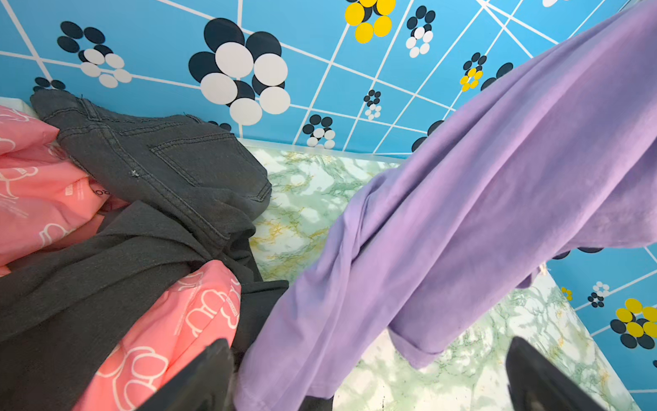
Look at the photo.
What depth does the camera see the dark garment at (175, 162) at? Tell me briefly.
That's 0.398 m.
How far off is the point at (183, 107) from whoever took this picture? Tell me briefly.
Approximately 0.512 m.
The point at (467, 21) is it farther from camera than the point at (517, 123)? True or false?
True.
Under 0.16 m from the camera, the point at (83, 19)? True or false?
False.
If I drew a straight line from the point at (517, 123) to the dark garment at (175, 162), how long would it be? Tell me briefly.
They're about 0.395 m apart.
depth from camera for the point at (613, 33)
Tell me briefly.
About 0.133 m from the camera.
